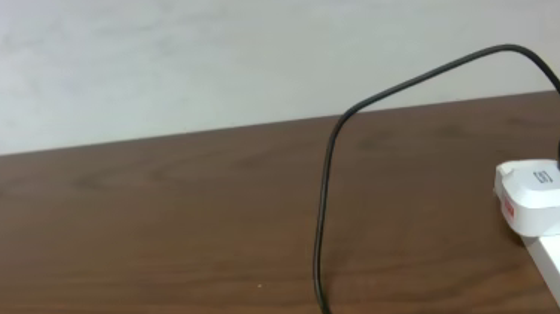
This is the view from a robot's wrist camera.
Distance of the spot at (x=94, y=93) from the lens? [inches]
Somewhere near 25.5 in.
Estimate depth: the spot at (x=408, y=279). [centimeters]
Approximately 33.3 cm.
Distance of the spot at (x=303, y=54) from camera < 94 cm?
Yep
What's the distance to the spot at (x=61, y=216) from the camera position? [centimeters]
Its depth is about 52.9 cm.
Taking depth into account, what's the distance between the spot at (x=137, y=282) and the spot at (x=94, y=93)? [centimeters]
approx 33.1 cm
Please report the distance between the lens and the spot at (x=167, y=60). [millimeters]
The depth is 613 mm.
